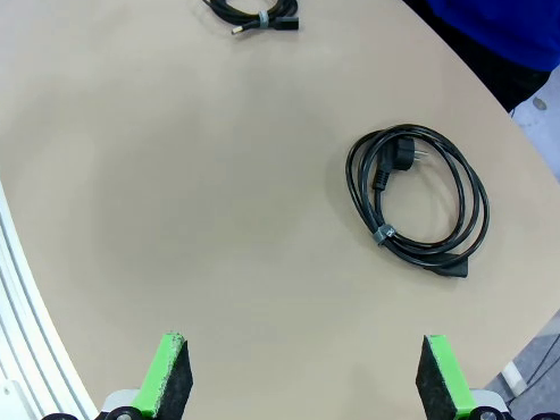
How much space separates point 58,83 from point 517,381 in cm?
152.5

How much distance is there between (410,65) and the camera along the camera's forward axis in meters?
0.500

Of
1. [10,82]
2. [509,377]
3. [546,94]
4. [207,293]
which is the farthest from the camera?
[546,94]

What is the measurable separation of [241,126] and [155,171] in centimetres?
10.6

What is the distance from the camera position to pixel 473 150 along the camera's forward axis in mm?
460

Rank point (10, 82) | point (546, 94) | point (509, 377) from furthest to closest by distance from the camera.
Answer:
1. point (546, 94)
2. point (509, 377)
3. point (10, 82)

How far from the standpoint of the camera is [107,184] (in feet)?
1.343

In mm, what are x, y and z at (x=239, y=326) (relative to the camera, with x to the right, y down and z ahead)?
(-38, 108, 369)

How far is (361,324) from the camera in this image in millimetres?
377

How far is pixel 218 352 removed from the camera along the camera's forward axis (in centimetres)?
35.9

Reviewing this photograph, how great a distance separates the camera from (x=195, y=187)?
41.5 cm

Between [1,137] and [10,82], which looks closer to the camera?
[1,137]

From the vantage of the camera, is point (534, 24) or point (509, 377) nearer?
point (534, 24)

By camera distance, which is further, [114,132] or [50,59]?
[50,59]

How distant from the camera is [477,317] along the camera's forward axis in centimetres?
38.7

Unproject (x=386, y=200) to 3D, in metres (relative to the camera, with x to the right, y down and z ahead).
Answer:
(0.113, -0.011, 0.426)

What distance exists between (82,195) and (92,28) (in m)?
0.257

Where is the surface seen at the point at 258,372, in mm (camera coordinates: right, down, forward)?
(-20, 149, 355)

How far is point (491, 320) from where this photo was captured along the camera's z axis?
0.387 meters

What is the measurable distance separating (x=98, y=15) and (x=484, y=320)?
630mm

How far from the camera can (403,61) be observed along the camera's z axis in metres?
0.501

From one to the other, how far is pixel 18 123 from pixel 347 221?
41.3cm

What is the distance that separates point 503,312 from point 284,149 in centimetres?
30.0
